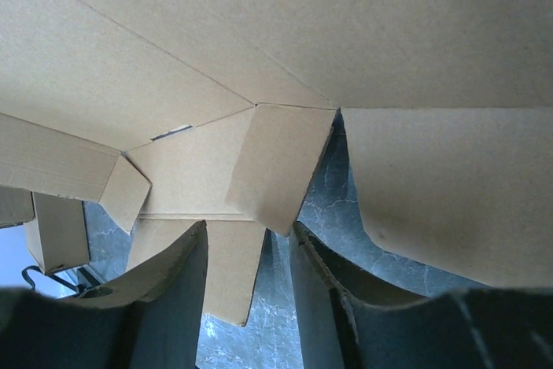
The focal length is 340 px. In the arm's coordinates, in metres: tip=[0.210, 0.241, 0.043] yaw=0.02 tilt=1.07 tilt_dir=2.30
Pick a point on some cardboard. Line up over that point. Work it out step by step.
Cardboard: at (470, 175)
Going straight down, the gripper lands at: (269, 223)
Gap right in the image ≈ 0.075 m
Gap up in the image ≈ 0.028 m
Image right, in the arm's axes = (cos(yaw), sin(yaw)) = (cos(0.02), sin(0.02)) = (1.000, 0.020)
Image up, in the arm's axes = (-sin(yaw), cos(yaw)) = (-0.020, 1.000)
Move = gap right × image right + gap up × image up = 0.075 × (1.000, 0.020) + 0.028 × (-0.020, 1.000) = (0.074, 0.030) m
Target = tip + move = (0.210, 0.241) + (0.074, 0.030) = (0.284, 0.271) m
Distance to move = √(0.074² + 0.030²) = 0.080 m
Lined up to begin with (within 0.02 m)? 0.080 ≥ 0.02, so no
